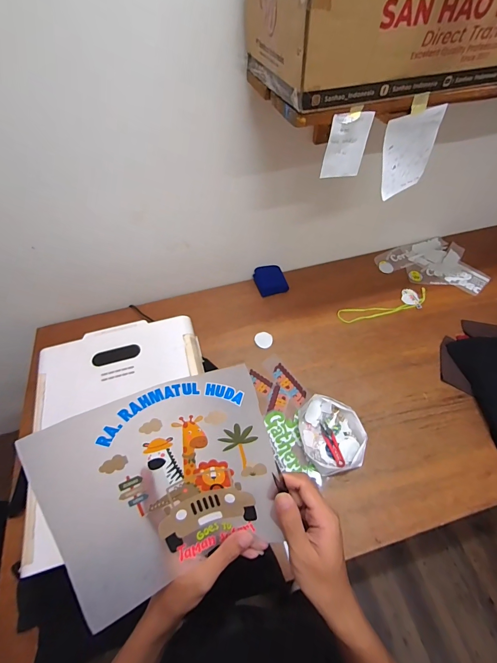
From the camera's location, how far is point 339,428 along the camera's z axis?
851mm

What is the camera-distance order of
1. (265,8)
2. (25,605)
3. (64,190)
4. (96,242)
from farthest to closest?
1. (96,242)
2. (64,190)
3. (25,605)
4. (265,8)

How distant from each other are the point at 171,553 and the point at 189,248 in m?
0.931

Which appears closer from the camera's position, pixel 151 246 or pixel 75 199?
pixel 75 199

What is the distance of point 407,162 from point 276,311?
61.1 centimetres

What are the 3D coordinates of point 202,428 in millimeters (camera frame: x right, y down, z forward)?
(-45, 94, 301)

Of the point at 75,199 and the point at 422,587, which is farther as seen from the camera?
the point at 422,587

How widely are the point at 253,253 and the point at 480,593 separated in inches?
65.66

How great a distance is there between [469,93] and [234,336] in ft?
2.615

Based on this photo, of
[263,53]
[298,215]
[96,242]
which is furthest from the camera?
[298,215]

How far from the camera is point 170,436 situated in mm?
299

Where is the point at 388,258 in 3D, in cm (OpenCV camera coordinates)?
(57.3, -29.9, 126.6)

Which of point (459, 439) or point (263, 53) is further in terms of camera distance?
point (459, 439)

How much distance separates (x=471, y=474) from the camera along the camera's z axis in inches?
31.57

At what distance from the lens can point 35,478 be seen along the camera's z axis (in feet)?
0.864

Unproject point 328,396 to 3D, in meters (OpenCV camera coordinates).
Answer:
(0.229, 0.187, 0.885)

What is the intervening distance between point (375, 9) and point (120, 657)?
2.800 ft

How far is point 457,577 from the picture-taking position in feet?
4.251

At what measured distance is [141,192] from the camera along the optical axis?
90.9cm

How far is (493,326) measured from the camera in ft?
3.324

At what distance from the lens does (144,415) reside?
289 millimetres

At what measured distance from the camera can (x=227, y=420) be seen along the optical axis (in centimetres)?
30.1

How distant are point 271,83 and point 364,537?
98.2 centimetres
